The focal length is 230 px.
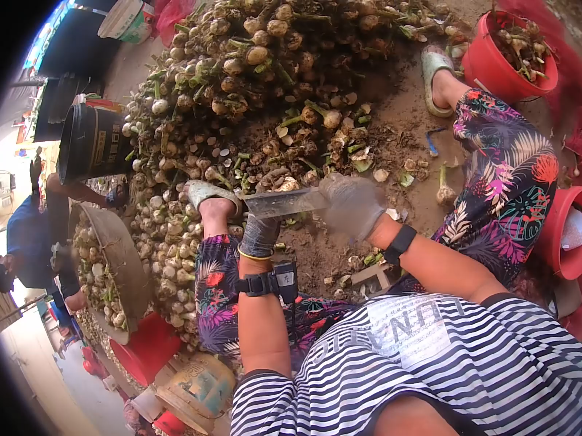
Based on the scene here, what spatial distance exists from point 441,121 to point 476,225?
0.423m

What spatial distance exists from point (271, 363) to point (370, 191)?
0.311 m

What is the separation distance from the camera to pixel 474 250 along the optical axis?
0.816 feet

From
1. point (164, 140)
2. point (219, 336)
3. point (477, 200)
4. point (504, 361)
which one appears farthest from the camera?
point (164, 140)

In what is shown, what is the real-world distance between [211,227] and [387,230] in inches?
19.59

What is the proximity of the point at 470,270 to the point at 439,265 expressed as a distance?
5.2 cm

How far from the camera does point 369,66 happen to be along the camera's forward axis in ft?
1.690

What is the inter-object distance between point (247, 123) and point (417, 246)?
62.6 centimetres

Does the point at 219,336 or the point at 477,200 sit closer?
the point at 477,200

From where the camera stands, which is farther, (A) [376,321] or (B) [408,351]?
(A) [376,321]

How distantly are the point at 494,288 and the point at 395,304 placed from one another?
14.4 centimetres

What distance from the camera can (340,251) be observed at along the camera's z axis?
65.6cm

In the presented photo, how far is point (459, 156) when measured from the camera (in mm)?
495

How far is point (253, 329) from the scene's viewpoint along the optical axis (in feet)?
1.058

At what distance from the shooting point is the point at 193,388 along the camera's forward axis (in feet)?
2.332

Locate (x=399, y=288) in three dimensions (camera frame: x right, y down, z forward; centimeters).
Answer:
(21.1, 14.0, 39.1)

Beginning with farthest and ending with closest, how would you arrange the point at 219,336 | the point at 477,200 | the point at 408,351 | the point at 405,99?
the point at 405,99 → the point at 219,336 → the point at 477,200 → the point at 408,351

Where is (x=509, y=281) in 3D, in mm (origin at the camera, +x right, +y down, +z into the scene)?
(332, 98, 210)

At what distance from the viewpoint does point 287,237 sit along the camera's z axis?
0.702 m

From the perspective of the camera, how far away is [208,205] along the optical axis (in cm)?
66.4

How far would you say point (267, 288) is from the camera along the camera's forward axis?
35.4 centimetres

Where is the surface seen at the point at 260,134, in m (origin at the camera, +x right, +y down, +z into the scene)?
(-0.101, -0.260, 0.669)

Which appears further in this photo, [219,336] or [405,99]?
[405,99]
